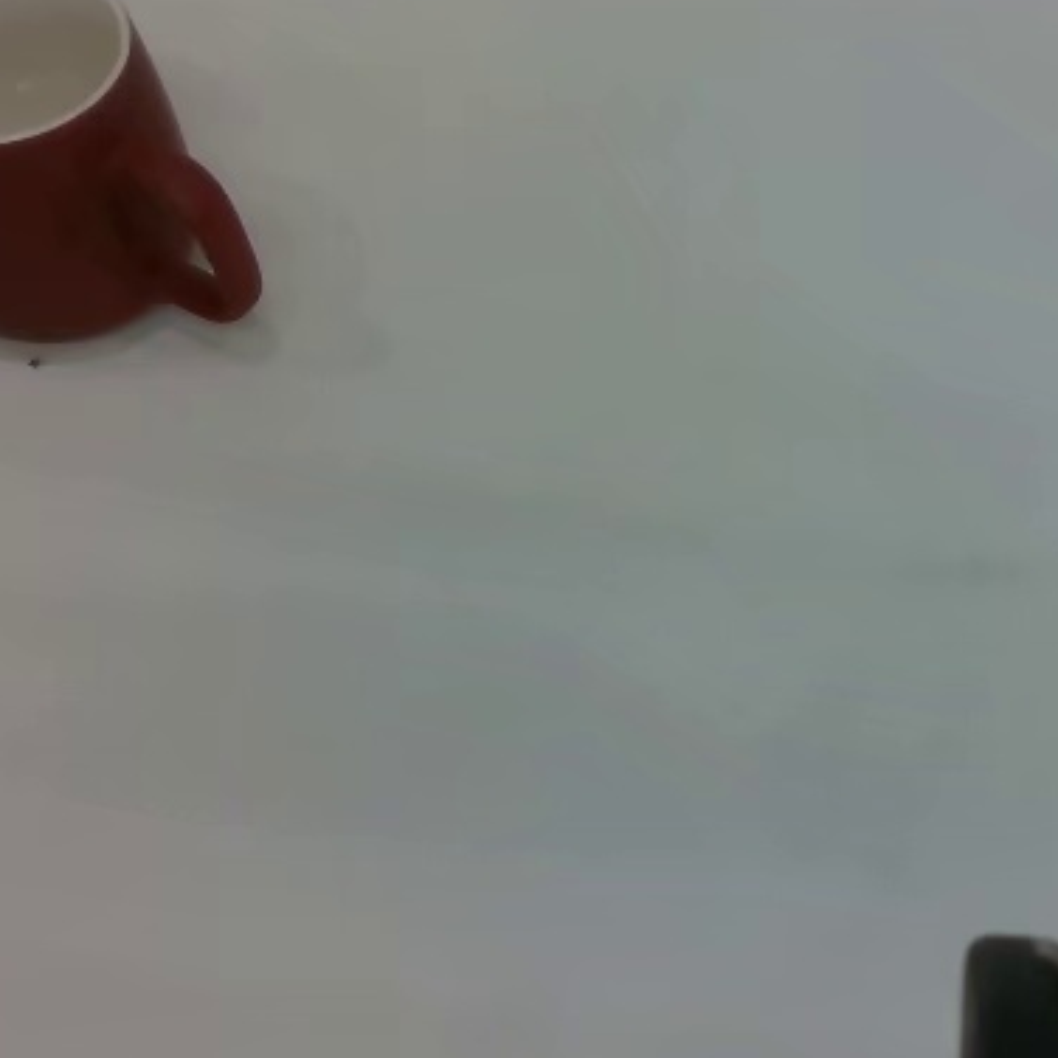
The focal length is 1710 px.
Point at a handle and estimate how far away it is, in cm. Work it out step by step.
Location: (226, 291)
Edge pixels: (165, 150), (222, 321)
Size in pixels = sqrt((222 - 165)**2 + (321 - 150)**2) = 180 px
True size ~ 5.5 cm
Depth = focal length * true size / size in pixels = 1710 * 5.5 / 180 = 52.2 cm
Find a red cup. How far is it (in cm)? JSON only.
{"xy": [43, 201], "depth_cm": 50.2}
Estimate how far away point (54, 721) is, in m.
0.492
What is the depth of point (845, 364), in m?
0.574
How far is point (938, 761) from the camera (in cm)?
50.4
